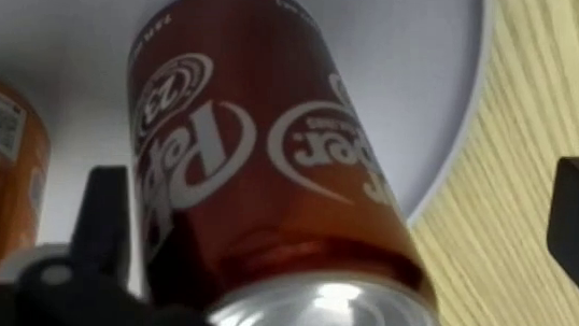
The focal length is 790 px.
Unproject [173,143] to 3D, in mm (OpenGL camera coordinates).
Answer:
(-25, 4, -168)

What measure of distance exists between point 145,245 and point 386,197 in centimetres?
5.0

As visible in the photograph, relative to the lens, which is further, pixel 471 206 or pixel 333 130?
pixel 471 206

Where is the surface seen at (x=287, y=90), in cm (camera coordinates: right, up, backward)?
(-0.1, 1.6, -17.3)

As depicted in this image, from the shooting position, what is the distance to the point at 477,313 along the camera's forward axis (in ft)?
1.09

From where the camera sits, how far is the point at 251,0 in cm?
20.2

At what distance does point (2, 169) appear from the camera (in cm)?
19.1

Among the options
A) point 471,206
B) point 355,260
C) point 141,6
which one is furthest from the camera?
point 471,206

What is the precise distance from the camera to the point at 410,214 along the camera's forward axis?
265 mm

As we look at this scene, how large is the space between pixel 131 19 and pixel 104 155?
0.161 ft

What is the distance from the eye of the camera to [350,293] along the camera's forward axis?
0.14 meters

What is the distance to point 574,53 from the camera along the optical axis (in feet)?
0.82

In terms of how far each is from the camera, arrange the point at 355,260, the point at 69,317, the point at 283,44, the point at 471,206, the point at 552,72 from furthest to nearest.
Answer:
the point at 471,206
the point at 552,72
the point at 283,44
the point at 355,260
the point at 69,317

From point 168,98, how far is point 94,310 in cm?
8.1

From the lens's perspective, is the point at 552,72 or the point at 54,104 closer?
the point at 54,104

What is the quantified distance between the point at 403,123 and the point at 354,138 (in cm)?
7.8

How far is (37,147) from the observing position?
0.699 ft

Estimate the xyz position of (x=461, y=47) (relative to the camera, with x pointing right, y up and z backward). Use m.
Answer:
(0.047, 0.033, -0.228)

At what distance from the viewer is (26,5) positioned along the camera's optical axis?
0.668ft

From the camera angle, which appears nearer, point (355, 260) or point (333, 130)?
point (355, 260)

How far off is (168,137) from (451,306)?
7.49 inches

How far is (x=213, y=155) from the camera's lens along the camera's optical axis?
0.16m
